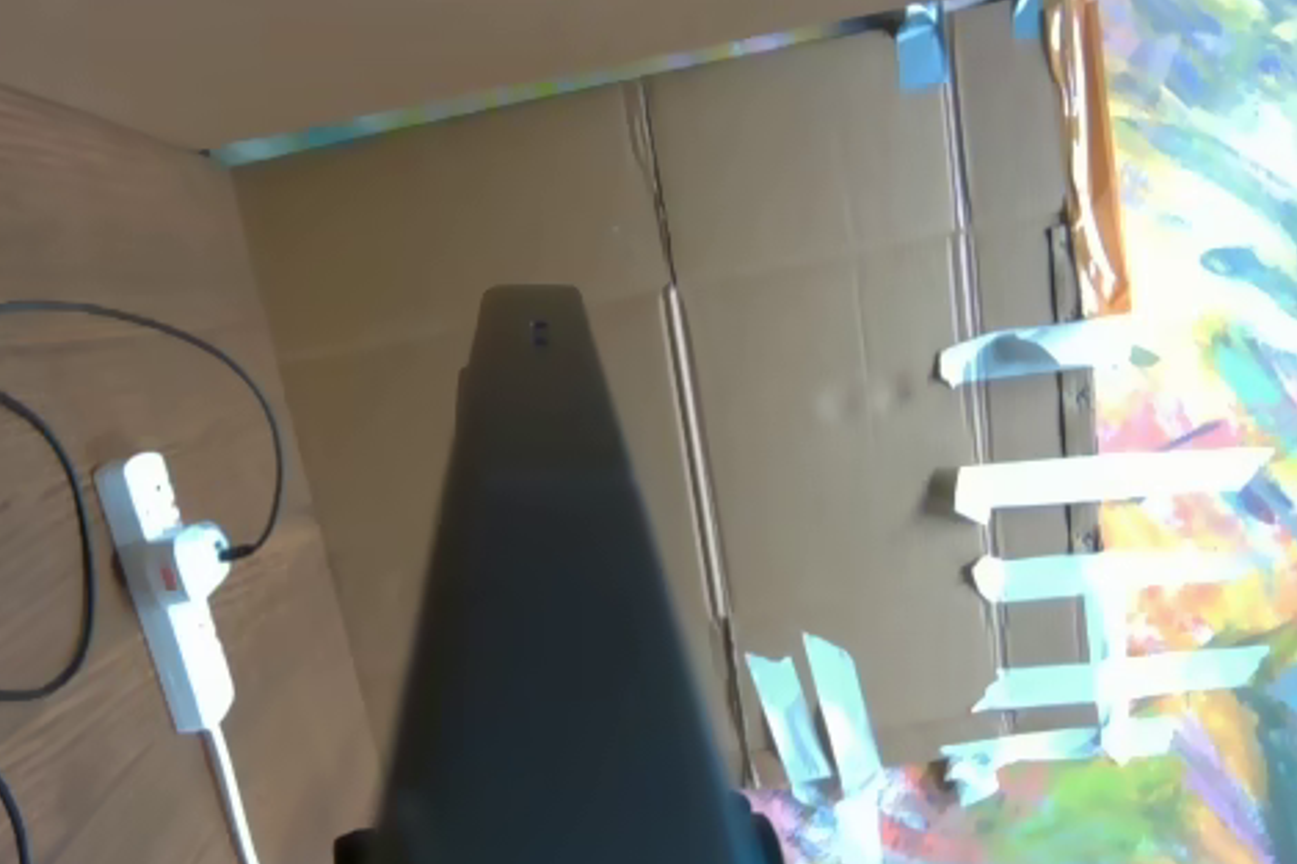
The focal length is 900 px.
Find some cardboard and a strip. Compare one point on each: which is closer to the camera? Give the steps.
Cardboard: at (202, 67), depth ≈ 64.5 cm
Strip: at (1116, 476), depth ≈ 95.4 cm
Comparison: 64.5 < 95.4
Closer: cardboard
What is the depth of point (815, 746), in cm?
104.8
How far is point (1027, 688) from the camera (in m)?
1.011
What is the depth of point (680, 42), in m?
0.841
